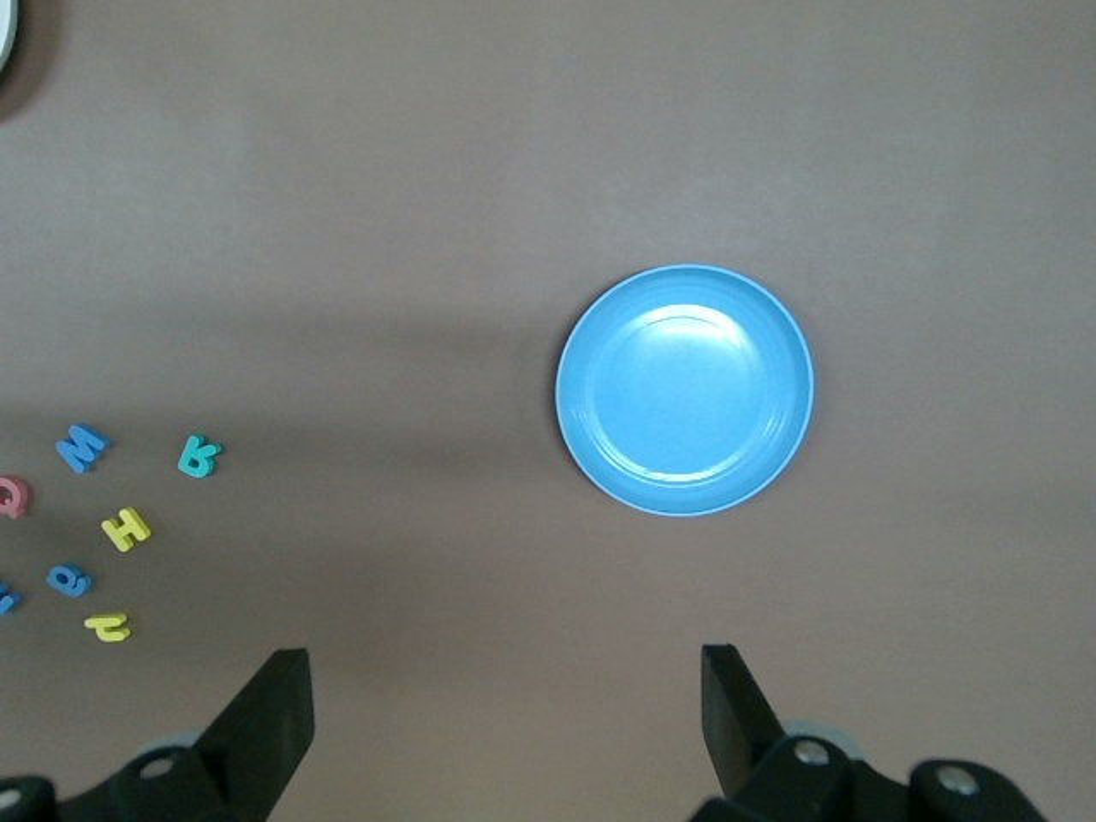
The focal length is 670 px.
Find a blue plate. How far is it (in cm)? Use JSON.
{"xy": [687, 377], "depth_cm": 52.6}
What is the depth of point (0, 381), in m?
0.56
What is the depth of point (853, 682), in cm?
57.6
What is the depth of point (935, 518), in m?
0.54
